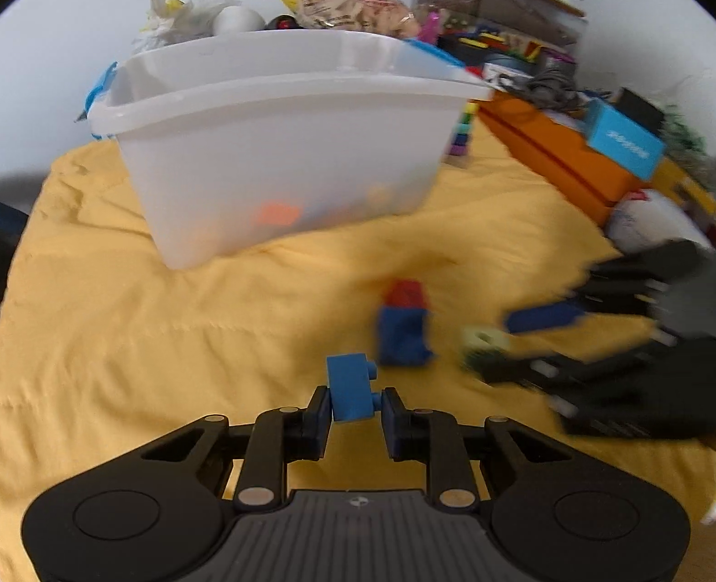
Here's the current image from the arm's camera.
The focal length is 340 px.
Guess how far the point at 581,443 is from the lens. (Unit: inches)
6.5 inches
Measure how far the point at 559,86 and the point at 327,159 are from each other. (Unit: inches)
16.2 inches
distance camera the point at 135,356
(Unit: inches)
6.7 inches
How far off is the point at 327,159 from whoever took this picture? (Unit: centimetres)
21.1 centimetres
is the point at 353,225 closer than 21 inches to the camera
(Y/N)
Y
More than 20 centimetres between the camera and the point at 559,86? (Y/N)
Y
